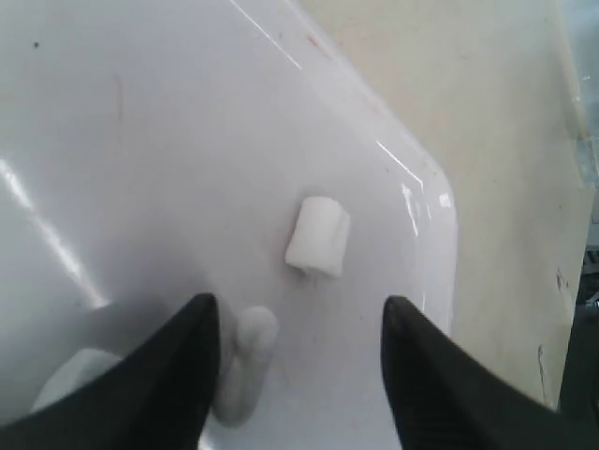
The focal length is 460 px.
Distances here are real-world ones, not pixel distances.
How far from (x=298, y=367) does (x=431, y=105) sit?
191mm

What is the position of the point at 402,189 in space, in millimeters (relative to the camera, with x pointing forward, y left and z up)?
(239, -54, 7)

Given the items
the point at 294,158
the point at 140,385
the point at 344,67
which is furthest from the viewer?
the point at 344,67

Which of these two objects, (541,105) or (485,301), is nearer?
(485,301)

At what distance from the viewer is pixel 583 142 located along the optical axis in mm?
610

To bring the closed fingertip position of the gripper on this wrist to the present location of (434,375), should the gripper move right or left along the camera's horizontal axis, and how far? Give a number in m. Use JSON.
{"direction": "right", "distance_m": 0.022}

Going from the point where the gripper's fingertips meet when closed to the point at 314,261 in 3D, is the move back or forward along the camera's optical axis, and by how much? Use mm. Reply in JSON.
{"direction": "forward", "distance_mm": 45}

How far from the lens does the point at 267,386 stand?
0.153 m

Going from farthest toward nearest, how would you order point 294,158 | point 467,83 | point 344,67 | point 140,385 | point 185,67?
1. point 467,83
2. point 344,67
3. point 294,158
4. point 185,67
5. point 140,385

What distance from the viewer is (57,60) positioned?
0.384ft

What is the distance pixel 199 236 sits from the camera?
0.465 feet

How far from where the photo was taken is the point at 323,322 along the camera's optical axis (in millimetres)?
179

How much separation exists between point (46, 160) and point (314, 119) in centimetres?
10.9

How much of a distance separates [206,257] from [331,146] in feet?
0.273

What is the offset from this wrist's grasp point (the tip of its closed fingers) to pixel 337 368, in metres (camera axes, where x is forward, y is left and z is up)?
(0.061, -0.014, -0.033)

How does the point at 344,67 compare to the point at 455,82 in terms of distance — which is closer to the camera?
the point at 344,67

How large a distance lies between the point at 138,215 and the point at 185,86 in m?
0.045

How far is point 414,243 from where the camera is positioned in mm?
241

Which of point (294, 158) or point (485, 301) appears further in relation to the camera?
point (485, 301)

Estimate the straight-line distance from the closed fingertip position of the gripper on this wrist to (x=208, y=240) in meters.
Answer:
0.044

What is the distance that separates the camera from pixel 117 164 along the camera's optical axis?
0.125m

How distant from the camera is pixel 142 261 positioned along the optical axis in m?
0.126

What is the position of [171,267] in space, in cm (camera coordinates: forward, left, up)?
(13.3, 3.6, -1.8)

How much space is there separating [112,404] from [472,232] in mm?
277

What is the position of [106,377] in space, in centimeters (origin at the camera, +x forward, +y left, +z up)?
(7.8, 3.2, -2.9)

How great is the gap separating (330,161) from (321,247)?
0.151ft

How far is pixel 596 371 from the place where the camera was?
16.24 inches
